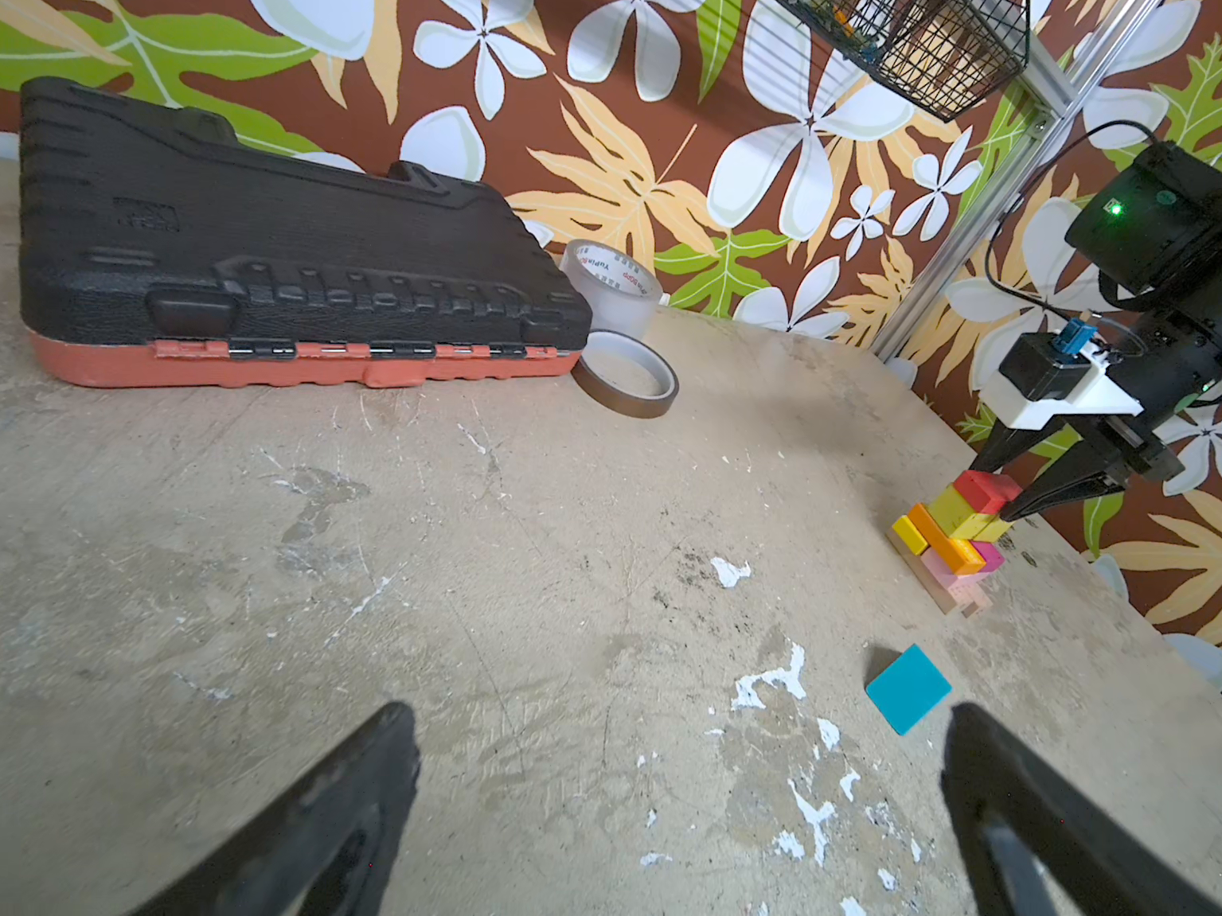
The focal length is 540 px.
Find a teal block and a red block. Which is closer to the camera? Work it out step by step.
Teal block: pixel (908, 688), depth ≈ 31.5 cm
Red block: pixel (988, 489), depth ≈ 39.4 cm
Compare the depths: 31.5 < 39.4
Closer: teal block
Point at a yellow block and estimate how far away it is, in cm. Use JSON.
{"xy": [903, 526], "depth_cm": 43.6}
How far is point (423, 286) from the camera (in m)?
0.30
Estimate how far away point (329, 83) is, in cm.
38.4
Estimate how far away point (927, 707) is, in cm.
30.9
